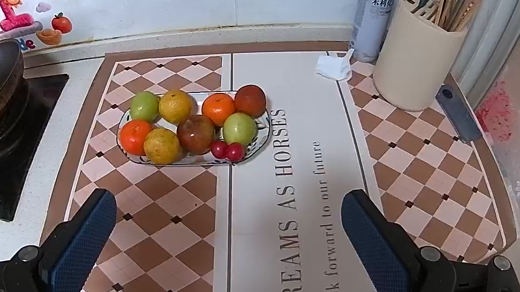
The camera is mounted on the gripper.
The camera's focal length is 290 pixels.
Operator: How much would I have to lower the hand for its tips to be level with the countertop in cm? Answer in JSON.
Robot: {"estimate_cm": 30.4}
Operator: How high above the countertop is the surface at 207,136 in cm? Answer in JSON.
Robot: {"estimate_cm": 4.7}
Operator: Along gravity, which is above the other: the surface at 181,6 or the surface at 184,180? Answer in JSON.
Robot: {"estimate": "surface at 181,6"}
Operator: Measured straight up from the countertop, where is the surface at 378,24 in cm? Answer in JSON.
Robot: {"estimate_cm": 10.6}
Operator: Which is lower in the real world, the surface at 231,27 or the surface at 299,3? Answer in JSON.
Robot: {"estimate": "surface at 231,27"}
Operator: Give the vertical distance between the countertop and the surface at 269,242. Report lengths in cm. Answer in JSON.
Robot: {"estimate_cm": 0.0}
